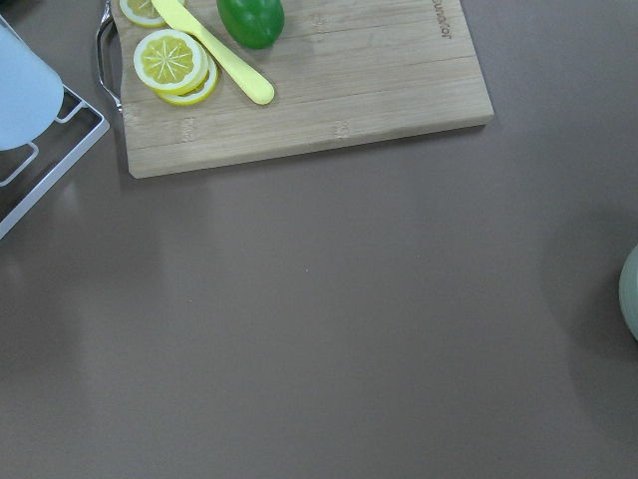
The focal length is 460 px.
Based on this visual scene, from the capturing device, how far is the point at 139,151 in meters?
0.39

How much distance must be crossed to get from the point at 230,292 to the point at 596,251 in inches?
12.86

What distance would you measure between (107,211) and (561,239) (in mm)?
400

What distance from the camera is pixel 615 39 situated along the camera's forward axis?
47.1 cm

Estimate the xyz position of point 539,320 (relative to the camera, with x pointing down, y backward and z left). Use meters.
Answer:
(0.068, -0.399, -0.190)

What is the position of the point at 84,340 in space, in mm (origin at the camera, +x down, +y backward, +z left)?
(79, -370, 188)

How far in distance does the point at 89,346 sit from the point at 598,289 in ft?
1.42

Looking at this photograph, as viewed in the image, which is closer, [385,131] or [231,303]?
[231,303]

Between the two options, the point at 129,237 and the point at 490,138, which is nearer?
the point at 129,237

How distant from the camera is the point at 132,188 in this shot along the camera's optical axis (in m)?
0.40

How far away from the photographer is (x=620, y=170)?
1.435ft

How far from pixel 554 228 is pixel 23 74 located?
1.421 ft

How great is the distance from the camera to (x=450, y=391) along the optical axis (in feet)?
1.25

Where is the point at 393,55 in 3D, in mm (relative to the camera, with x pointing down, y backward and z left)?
(-174, -431, -69)

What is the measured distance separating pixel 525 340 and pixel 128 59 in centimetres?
42.5

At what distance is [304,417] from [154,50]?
33.2 centimetres

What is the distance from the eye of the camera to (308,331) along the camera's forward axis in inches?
15.09

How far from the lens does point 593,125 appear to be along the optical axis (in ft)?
1.47

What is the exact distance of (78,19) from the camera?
43.5cm

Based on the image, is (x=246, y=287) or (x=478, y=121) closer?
(x=246, y=287)

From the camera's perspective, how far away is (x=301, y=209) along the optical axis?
407 mm
